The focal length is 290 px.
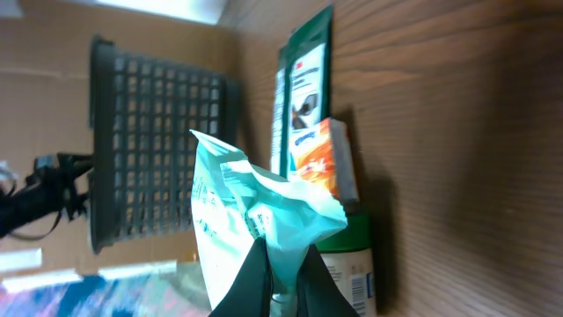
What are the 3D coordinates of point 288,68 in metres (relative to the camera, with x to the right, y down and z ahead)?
(0.013, -0.111, 0.358)

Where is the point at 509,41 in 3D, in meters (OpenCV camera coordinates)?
(0.113, -0.057, 0.139)

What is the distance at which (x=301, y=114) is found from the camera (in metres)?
0.319

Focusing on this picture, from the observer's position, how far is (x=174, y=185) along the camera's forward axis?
586 mm

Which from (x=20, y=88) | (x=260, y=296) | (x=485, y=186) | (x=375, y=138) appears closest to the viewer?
(x=260, y=296)

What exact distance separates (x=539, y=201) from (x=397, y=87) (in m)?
0.110

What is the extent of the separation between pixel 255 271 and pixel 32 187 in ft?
1.953

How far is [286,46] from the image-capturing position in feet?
1.281

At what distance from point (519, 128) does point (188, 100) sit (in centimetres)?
54.2

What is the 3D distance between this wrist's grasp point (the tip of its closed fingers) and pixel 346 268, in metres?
0.119

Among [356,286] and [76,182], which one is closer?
[356,286]

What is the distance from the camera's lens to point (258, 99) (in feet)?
1.672

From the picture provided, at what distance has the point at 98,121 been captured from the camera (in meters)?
0.489

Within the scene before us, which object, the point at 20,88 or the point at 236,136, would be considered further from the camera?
the point at 20,88

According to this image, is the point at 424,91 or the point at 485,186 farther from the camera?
the point at 424,91

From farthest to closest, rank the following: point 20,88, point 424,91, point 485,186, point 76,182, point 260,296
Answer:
point 20,88
point 76,182
point 424,91
point 485,186
point 260,296

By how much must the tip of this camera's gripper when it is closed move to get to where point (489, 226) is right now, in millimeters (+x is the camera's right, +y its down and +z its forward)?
(109, 1, 51)

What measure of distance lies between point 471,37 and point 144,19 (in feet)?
3.295

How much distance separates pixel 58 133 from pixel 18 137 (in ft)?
0.317

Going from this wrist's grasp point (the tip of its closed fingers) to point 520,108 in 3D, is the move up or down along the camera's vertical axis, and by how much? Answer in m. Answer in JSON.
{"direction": "up", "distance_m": 0.058}

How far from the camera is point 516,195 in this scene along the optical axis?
0.135 metres

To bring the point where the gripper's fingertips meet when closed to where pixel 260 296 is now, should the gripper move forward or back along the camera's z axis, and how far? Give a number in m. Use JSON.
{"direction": "back", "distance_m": 0.031}

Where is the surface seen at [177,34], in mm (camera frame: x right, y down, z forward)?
(-339, -408, 946)

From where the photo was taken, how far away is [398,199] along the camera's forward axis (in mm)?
203

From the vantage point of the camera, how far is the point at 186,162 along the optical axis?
589mm

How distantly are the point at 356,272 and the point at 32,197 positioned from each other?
1.812ft

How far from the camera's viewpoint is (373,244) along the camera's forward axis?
226 millimetres
